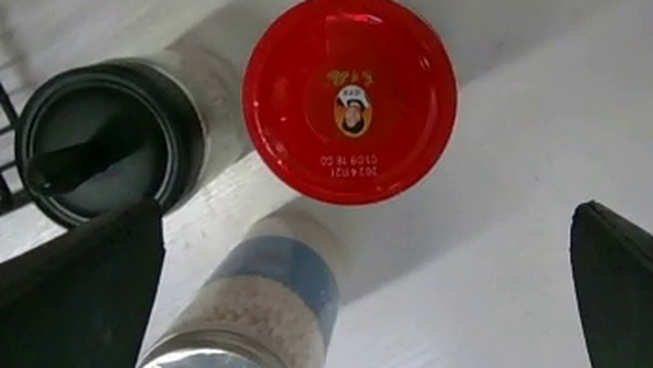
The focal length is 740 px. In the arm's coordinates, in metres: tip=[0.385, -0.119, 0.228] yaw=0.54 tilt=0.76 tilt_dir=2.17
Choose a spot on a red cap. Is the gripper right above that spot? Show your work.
Red cap: at (351, 89)
Spot straight below the gripper: (388, 157)
Gap right in the image ≈ -0.012 m
Gap up in the image ≈ 0.021 m
Image right, in the arm's axes = (cos(yaw), sin(yaw)) = (cos(0.54), sin(0.54)) = (0.858, 0.514)
Image up, in the arm's axes = (-sin(yaw), cos(yaw)) = (-0.514, 0.858)
Move = gap right × image right + gap up × image up = -0.012 × (0.858, 0.514) + 0.021 × (-0.514, 0.858) = (-0.021, 0.012) m
Goal = tip + move = (0.385, -0.119) + (-0.021, 0.012) = (0.364, -0.107) m
Distance to move = √((-0.021)² + 0.012²) = 0.024 m
Lined up (within 0.02 m)? 0.024 ≥ 0.02, so no
